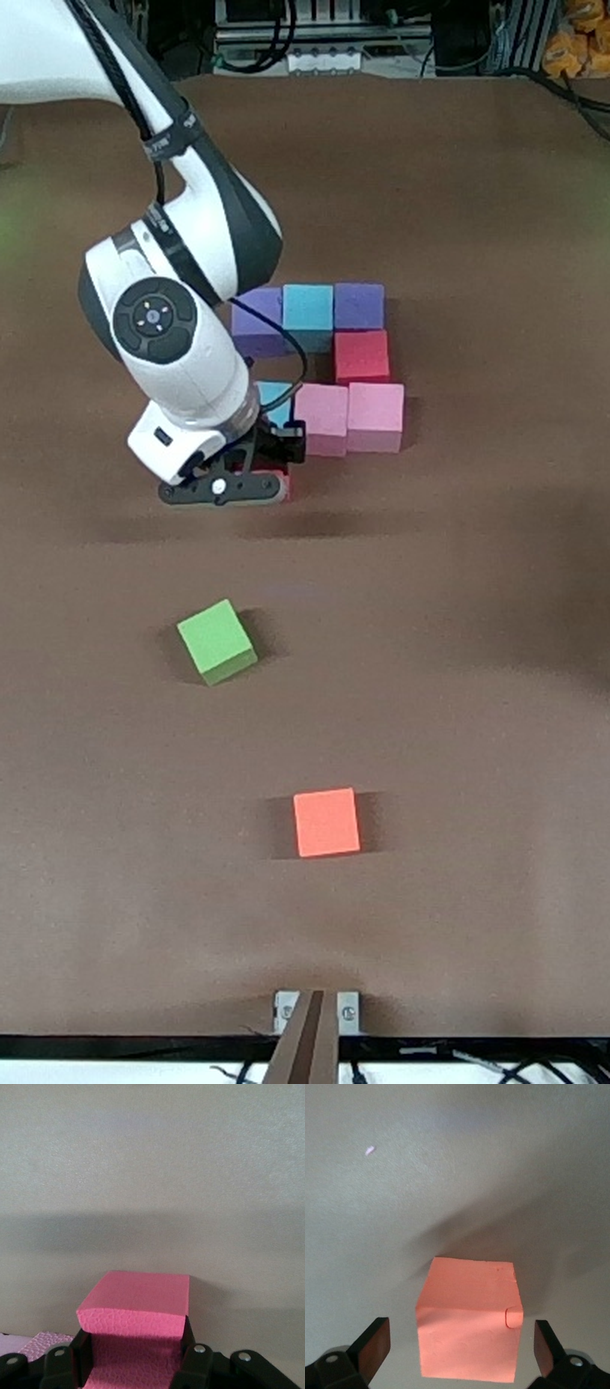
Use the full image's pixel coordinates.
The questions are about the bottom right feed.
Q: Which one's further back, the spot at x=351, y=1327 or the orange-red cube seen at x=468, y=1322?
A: The spot at x=351, y=1327.
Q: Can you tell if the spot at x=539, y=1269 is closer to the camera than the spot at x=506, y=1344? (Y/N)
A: N.
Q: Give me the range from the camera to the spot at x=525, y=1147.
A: 0.157 m.
